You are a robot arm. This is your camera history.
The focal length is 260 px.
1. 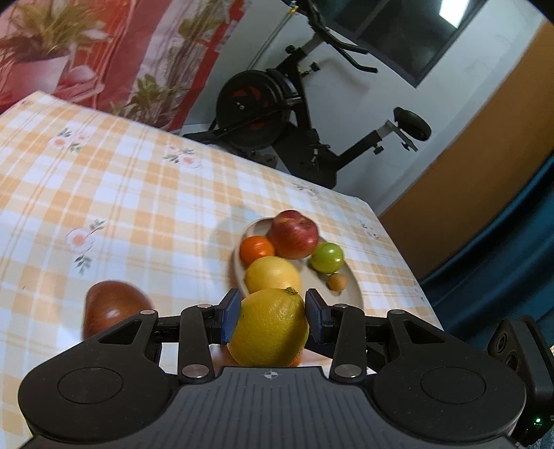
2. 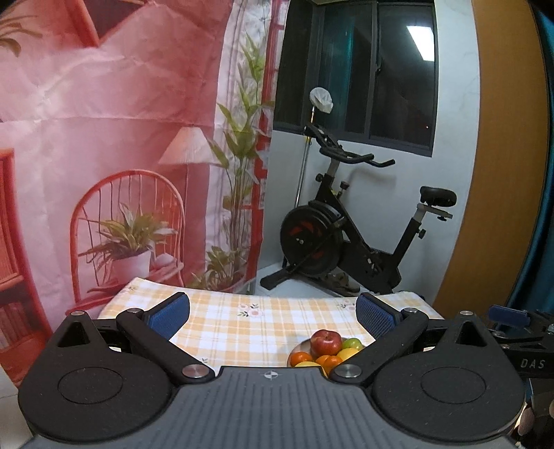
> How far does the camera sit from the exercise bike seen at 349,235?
1.456 m.
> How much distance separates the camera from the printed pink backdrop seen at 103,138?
0.507 m.
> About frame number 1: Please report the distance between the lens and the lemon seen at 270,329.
0.134 m.
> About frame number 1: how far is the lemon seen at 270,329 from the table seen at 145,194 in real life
0.245 m.
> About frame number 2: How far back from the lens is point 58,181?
0.433 m.
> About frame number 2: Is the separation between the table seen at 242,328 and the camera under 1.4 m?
Yes.
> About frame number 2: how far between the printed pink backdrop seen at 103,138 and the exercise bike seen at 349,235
1.307 m.
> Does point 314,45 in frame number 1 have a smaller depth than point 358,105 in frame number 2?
Yes.
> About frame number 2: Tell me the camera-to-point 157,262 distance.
0.774 m.
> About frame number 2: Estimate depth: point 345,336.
0.553 m.
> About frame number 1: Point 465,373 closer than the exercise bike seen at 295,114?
Yes.
